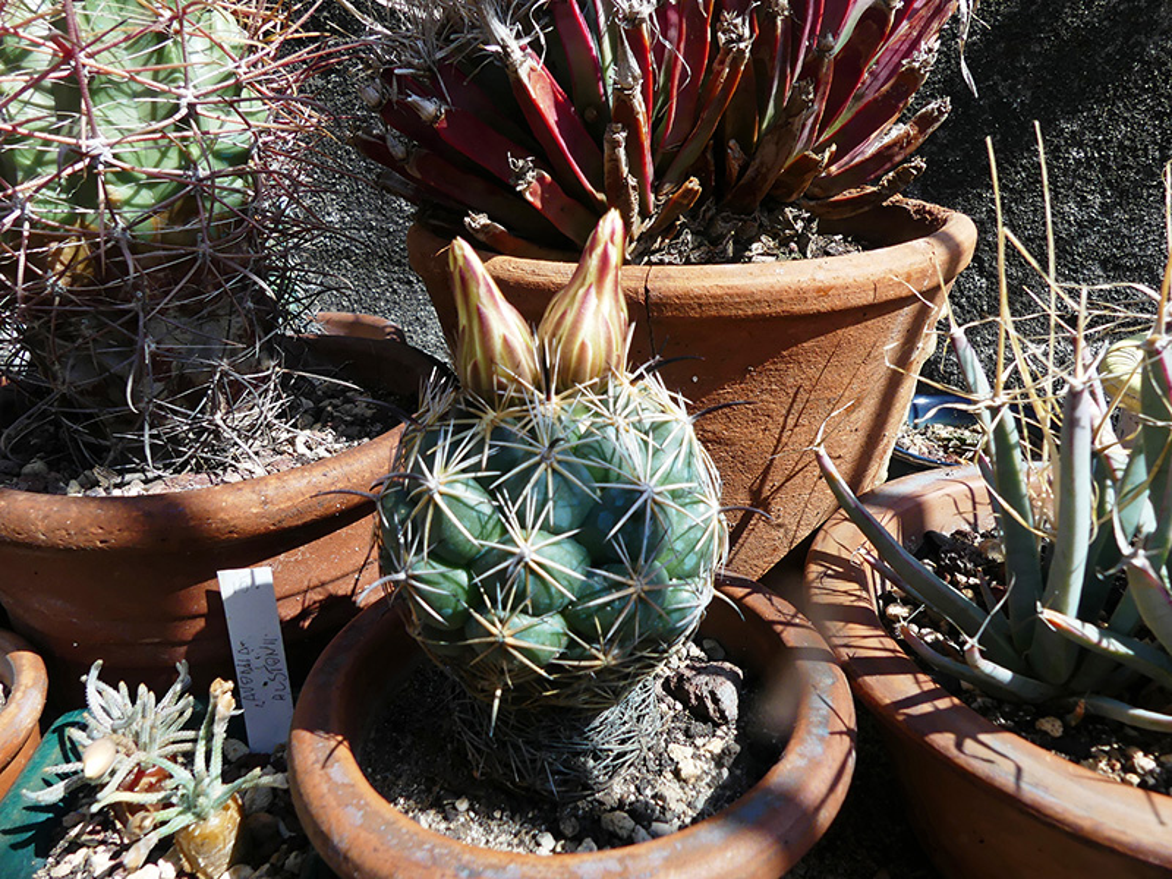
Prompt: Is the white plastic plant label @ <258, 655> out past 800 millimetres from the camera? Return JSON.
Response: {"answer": false}

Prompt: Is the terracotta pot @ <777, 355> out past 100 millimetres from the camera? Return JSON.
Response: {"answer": true}

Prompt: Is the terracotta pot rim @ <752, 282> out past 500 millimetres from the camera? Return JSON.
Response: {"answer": false}

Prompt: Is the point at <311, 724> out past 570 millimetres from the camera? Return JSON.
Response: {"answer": false}

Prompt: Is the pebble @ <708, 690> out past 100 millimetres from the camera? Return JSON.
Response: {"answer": true}

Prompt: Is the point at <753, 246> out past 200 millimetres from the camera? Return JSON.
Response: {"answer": true}

